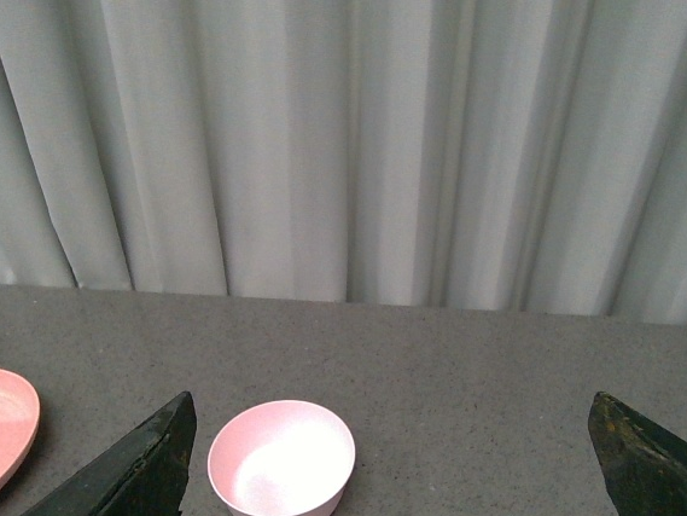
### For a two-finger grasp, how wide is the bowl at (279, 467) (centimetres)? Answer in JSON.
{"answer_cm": 12.6}

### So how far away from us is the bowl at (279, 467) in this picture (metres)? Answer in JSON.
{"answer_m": 0.449}

